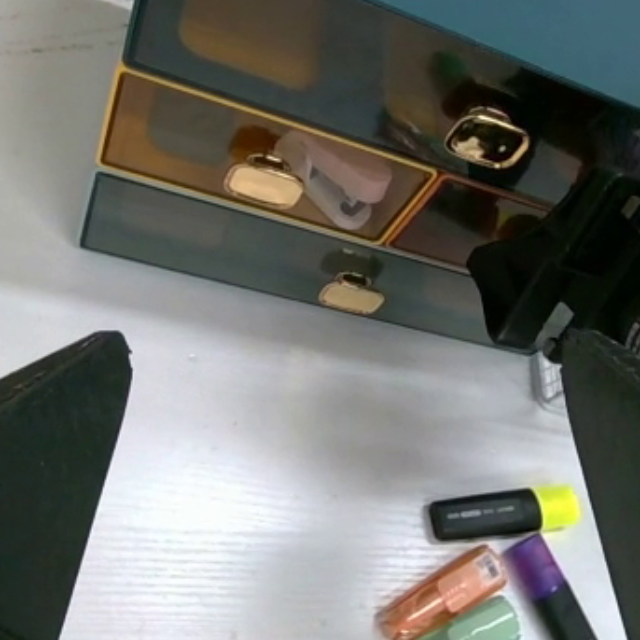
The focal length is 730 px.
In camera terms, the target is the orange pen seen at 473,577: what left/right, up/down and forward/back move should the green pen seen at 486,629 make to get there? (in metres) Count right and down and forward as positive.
(-0.005, -0.024, +0.014)
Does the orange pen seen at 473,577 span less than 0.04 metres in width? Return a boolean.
True
